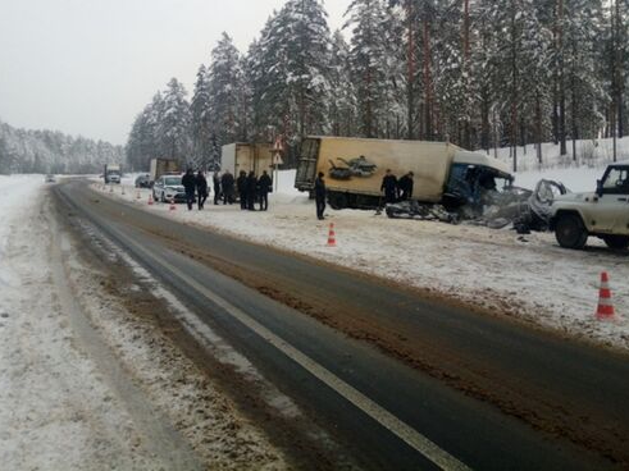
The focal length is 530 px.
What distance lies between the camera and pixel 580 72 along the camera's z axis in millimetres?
47901

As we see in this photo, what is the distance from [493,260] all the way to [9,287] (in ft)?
32.1

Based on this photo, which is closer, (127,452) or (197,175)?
(127,452)

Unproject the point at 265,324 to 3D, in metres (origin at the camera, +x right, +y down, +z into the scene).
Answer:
(-0.60, 1.10, 6.58)

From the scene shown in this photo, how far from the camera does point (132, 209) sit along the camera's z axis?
26965 mm

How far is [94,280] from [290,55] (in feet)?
124

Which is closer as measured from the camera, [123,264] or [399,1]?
[123,264]

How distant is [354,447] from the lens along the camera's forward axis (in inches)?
143

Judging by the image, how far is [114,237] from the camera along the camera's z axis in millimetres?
14990

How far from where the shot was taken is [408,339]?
6.19m

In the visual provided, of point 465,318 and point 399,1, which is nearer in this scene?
point 465,318

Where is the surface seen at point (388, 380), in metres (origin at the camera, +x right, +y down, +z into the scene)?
(0.67, 1.32, 4.87)

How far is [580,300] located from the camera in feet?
27.8

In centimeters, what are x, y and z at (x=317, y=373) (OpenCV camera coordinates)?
(2, 128, 497)

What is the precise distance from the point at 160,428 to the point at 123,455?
40 centimetres

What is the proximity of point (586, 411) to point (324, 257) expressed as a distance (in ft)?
27.4

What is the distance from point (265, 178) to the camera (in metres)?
26.0

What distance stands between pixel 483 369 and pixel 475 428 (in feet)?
4.53

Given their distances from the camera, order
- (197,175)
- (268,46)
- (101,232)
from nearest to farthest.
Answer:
(101,232), (197,175), (268,46)

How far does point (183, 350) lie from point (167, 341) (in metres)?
0.38

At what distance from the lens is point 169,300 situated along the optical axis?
776 centimetres

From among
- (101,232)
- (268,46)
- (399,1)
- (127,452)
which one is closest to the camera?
(127,452)

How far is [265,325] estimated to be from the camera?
6527 mm
